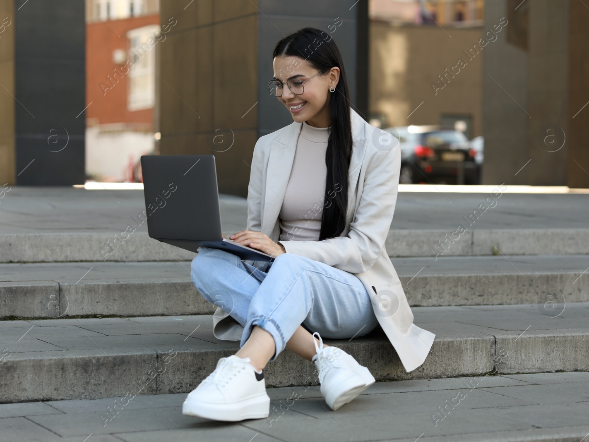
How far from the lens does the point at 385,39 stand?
6001cm

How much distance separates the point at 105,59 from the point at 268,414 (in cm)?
7147

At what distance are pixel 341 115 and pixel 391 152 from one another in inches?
10.8

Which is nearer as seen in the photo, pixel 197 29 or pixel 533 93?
pixel 197 29

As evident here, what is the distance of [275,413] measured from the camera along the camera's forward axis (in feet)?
18.5

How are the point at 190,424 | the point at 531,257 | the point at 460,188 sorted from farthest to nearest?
the point at 460,188 > the point at 531,257 > the point at 190,424

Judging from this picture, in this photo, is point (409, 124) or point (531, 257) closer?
point (531, 257)

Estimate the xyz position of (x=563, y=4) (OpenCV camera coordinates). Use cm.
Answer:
(605, -486, 3460)

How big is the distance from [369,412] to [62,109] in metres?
18.6

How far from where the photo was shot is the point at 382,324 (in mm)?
6106

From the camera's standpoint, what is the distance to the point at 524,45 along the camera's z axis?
37.8 meters

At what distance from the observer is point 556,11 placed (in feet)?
115

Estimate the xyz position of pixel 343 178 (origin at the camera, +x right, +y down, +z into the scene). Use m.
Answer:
(0.20, -0.17, 6.22)

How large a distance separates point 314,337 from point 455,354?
1188mm

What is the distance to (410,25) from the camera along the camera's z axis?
60593 millimetres

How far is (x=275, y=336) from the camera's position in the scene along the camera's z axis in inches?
212

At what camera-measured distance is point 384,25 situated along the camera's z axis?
197 feet

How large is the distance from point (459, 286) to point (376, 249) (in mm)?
2802

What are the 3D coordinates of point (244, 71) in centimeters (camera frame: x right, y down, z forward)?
(-55, -165, 1691)

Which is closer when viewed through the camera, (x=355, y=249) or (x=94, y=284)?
(x=355, y=249)

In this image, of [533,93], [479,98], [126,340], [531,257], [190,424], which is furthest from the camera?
[479,98]

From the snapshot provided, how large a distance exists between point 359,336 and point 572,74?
2229cm

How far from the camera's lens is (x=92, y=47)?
3001 inches
